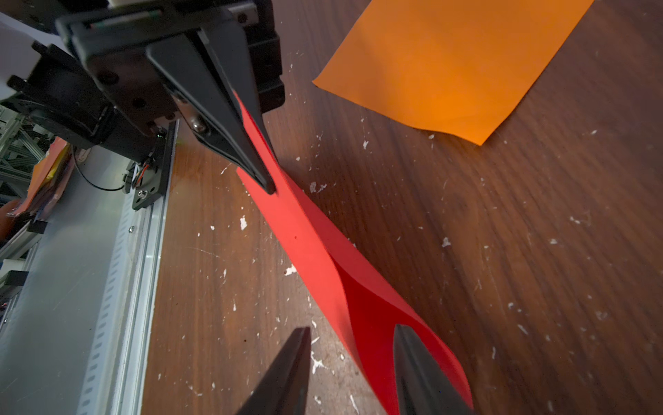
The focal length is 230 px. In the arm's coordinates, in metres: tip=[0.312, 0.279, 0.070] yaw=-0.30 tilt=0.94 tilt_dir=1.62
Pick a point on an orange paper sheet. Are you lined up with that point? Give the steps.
Orange paper sheet: pixel (440, 64)
Spot straight below the gripper: (383, 332)
Gap right in the picture ≈ 0.060 m
Gap up in the picture ≈ 0.183 m
Picture right, in the arm's axes = (cos(yaw), sin(yaw)) = (cos(-0.30), sin(-0.30)) = (0.955, -0.296)
Picture up, in the arm's axes = (-sin(yaw), cos(yaw)) = (0.296, 0.955)
Move = gap right · picture right + gap up · picture up = 0.060 · (0.955, -0.296) + 0.183 · (0.296, 0.955) = (0.111, 0.157) m
Goal = tip + move = (0.312, 0.279) + (0.111, 0.157) = (0.423, 0.436) m
Length of the move = √(0.111² + 0.157²) = 0.192 m
Lined up (within 0.02 m)? 0.192 ≥ 0.02, so no
